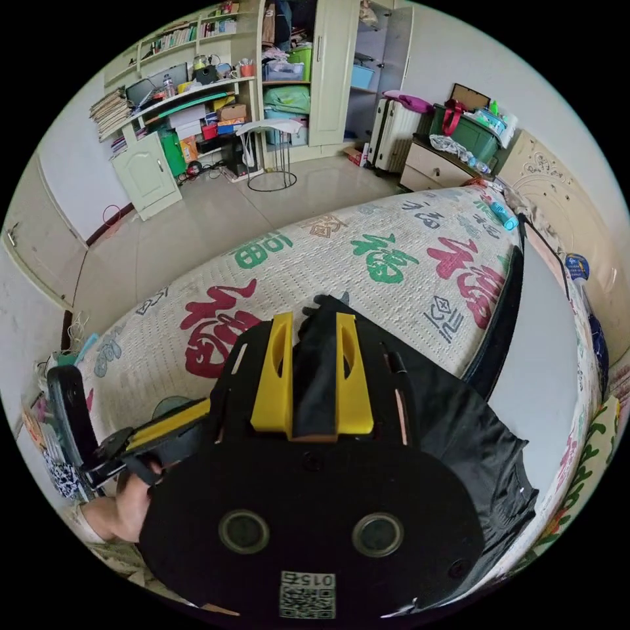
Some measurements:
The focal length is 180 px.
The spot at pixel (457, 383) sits 18 centimeters from the camera.
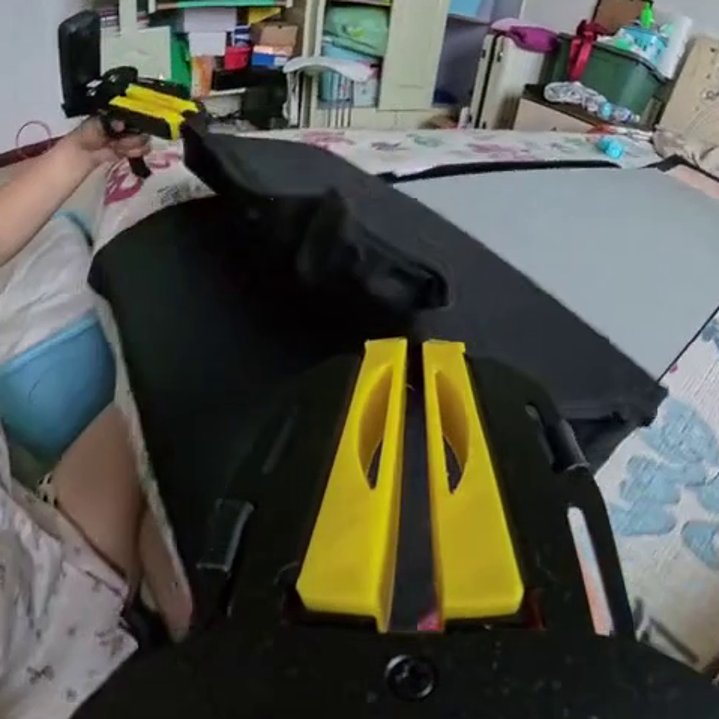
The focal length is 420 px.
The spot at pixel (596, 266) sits 48 centimeters from the camera.
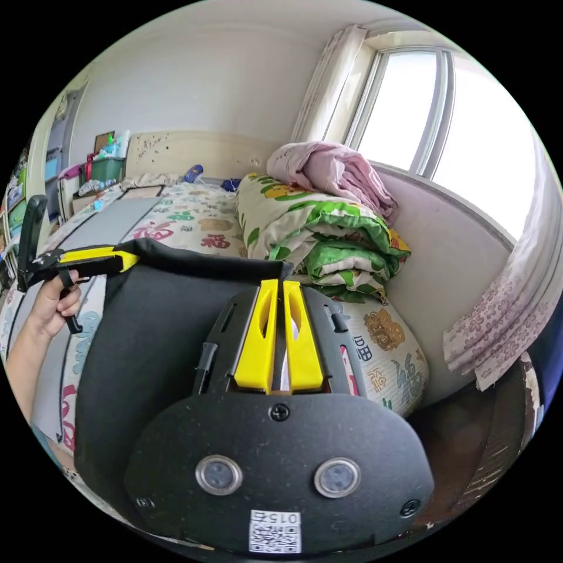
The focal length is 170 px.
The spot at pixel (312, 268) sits 50 centimeters from the camera.
